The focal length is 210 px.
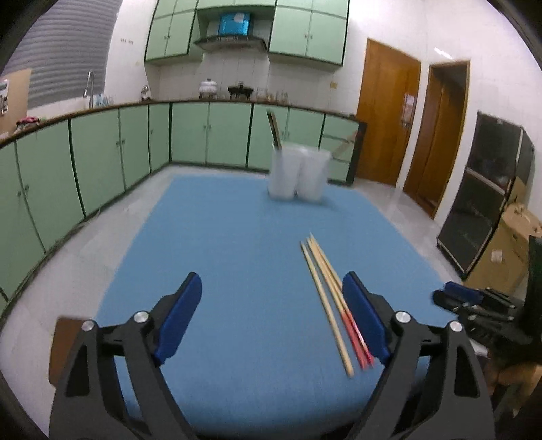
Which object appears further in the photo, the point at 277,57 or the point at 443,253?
the point at 277,57

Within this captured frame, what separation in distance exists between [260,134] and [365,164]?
1561 mm

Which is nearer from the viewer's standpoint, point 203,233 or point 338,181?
point 203,233

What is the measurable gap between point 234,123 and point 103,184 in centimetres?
141.7

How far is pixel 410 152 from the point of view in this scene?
7.913ft

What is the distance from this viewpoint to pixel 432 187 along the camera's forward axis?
253.3 cm

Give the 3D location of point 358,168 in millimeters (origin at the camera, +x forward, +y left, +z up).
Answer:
(2683, -1213, 755)

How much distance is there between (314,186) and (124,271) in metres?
0.451

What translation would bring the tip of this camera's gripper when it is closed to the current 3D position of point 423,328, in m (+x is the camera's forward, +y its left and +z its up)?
(-0.071, -0.062, -0.009)

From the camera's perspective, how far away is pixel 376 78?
200.5 centimetres

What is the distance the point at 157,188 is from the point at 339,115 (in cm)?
191.3

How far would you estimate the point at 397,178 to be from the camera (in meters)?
2.714

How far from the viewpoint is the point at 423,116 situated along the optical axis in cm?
205.1

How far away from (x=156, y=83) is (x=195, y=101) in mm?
1034

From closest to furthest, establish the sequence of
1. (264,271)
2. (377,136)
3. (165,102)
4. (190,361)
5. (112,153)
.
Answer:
(190,361), (264,271), (112,153), (165,102), (377,136)

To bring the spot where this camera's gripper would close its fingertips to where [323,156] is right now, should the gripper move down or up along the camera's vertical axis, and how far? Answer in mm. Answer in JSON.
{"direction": "up", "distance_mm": 188}

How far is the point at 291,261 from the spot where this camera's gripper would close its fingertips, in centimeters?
19.4

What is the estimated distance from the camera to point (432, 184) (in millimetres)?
2516

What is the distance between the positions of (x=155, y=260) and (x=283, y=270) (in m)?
0.195

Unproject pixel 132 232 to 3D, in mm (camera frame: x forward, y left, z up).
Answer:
(1081, 874, -67)

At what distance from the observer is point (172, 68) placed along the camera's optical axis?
6.705 ft

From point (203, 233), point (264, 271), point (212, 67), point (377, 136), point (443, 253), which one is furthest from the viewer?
point (377, 136)

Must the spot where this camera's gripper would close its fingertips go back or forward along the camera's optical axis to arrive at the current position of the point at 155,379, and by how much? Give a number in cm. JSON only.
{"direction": "back", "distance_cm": 9.1}

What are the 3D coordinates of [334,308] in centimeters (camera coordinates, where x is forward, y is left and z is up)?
(24.7, -8.1, -11.3)

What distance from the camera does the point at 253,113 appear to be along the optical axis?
1924mm

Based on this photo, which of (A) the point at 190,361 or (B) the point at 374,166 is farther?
(B) the point at 374,166

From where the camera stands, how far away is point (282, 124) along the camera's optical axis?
77.47 inches
